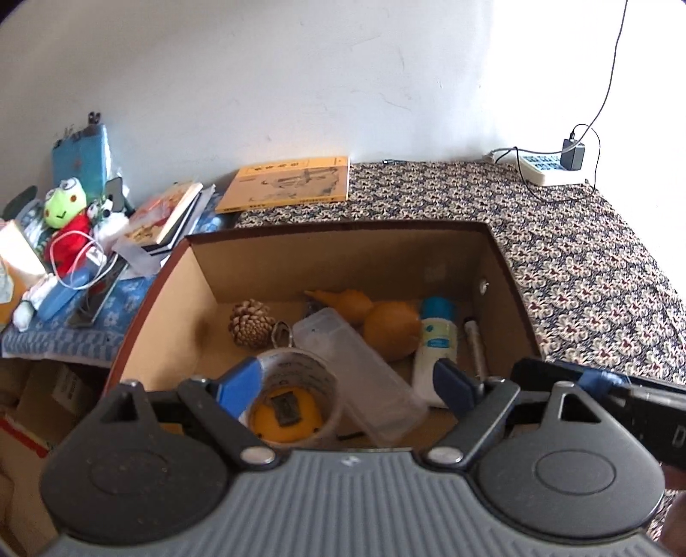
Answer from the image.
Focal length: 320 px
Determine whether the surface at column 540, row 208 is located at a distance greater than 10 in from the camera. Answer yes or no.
yes
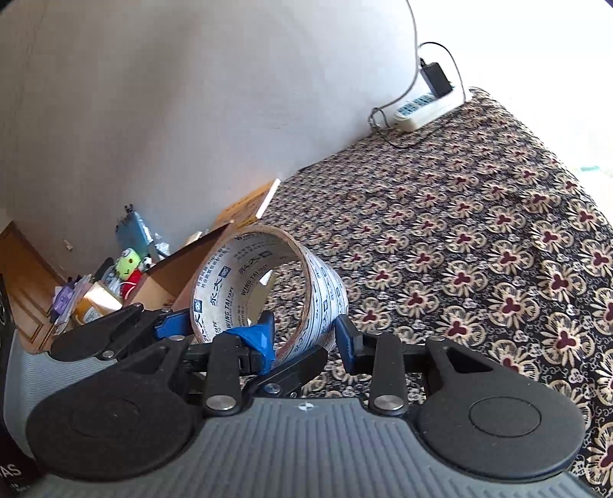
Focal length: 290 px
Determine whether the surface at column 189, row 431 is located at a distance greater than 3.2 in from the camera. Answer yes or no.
no
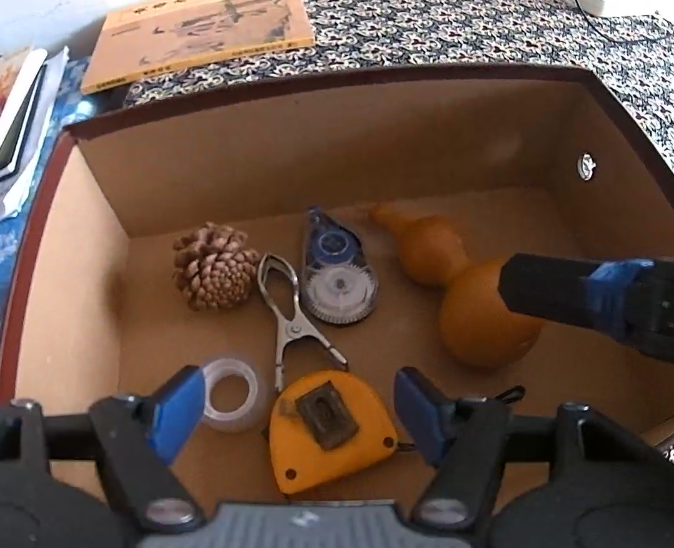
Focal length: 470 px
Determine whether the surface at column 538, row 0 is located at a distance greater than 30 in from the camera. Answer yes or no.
no
